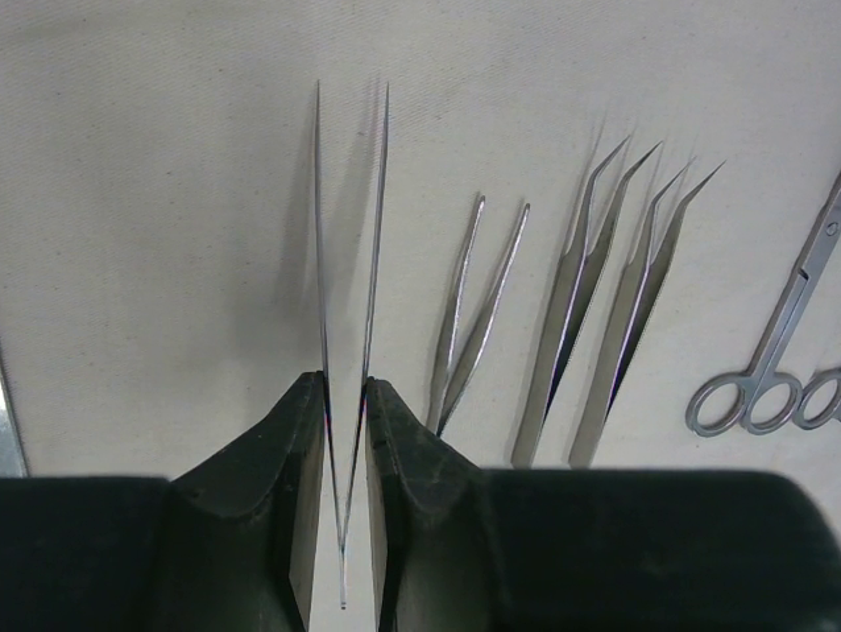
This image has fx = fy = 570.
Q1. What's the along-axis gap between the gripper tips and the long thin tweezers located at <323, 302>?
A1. ~0.9 inches

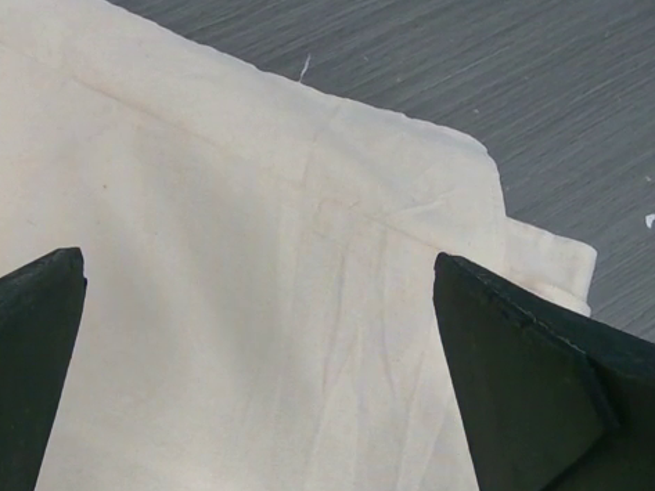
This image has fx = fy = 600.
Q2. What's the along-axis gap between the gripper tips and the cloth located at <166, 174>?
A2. ~3.7 inches

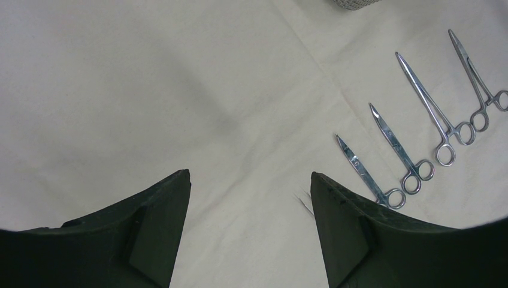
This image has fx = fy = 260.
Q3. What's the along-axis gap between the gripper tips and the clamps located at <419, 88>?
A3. ~6.8 inches

